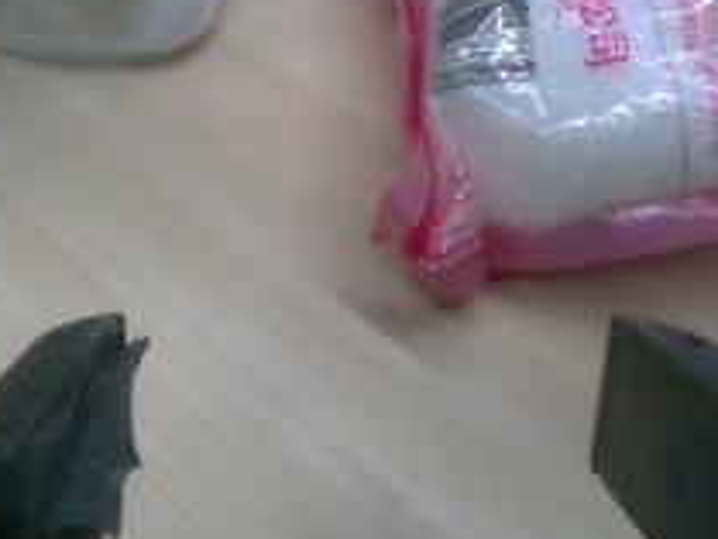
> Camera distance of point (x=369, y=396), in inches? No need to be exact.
6 in
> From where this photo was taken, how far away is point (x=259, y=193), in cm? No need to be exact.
18 cm
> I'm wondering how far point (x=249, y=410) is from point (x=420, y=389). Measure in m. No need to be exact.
0.04 m
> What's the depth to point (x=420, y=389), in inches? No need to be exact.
6 in
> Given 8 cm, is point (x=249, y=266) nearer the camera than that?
no
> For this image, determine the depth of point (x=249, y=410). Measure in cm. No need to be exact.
15 cm
